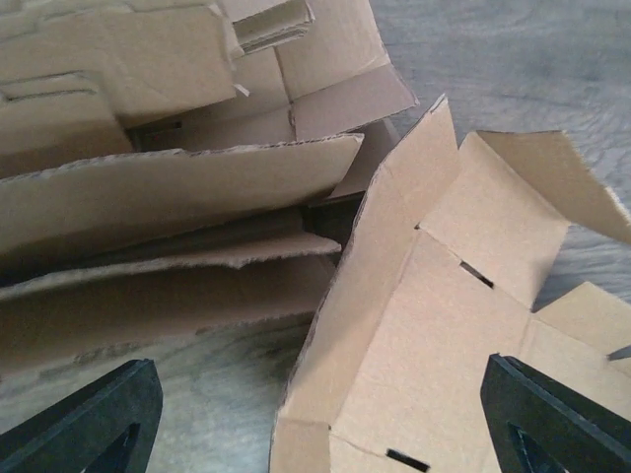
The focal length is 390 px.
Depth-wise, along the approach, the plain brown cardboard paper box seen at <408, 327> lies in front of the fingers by 10.4 centimetres.
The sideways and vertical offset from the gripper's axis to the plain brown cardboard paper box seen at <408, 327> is 4.9 centimetres to the right and 6.4 centimetres down.
